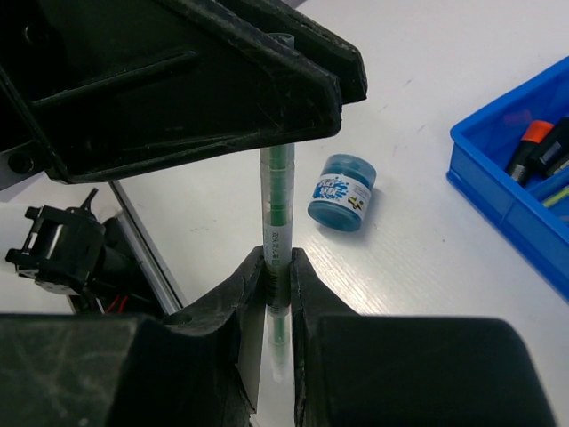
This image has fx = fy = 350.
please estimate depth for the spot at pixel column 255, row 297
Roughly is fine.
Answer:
approximately 11 cm
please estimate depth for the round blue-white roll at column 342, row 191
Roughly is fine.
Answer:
approximately 38 cm
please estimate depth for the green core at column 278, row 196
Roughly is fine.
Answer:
approximately 11 cm
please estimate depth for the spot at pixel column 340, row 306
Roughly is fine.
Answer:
approximately 9 cm
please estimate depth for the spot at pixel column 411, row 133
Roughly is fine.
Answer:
approximately 46 cm
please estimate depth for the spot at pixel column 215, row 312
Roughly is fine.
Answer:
approximately 8 cm
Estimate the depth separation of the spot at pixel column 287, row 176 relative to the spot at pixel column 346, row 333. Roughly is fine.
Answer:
approximately 8 cm
